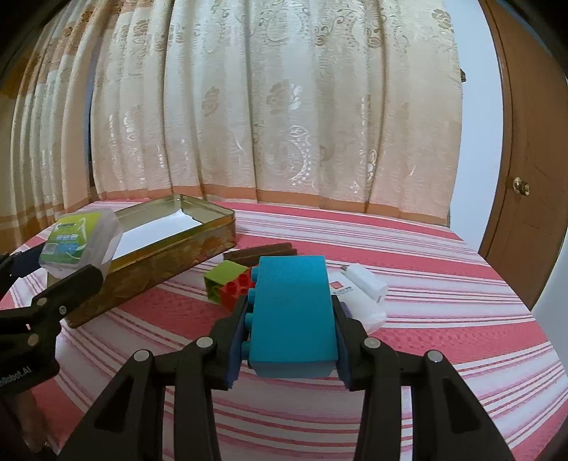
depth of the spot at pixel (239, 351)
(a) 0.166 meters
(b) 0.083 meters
(b)
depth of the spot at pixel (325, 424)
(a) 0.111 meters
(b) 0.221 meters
(a)
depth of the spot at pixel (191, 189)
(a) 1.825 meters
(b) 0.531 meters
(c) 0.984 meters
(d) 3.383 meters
(b)
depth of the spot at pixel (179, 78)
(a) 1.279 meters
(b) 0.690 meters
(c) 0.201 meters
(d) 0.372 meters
(d)
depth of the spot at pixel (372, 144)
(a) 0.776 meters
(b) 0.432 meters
(b)
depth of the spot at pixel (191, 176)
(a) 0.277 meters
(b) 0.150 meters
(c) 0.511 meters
(c)
